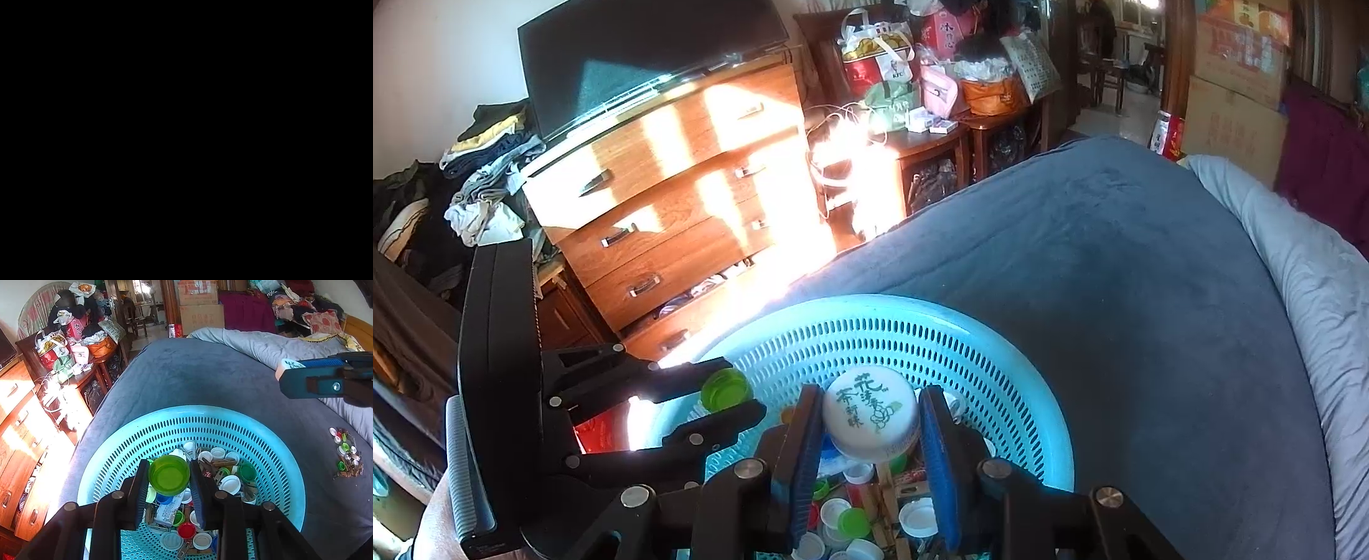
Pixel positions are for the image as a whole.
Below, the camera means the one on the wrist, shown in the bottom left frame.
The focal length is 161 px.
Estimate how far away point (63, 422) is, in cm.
107.5
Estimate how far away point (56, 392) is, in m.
0.947
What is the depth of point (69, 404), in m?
1.067
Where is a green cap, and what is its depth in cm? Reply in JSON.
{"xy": [169, 474], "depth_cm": 10.2}
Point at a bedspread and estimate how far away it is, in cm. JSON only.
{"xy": [194, 378], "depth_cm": 63.7}
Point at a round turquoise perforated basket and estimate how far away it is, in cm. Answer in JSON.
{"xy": [274, 441], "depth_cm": 23.3}
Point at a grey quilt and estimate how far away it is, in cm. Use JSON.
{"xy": [274, 345], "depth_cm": 68.1}
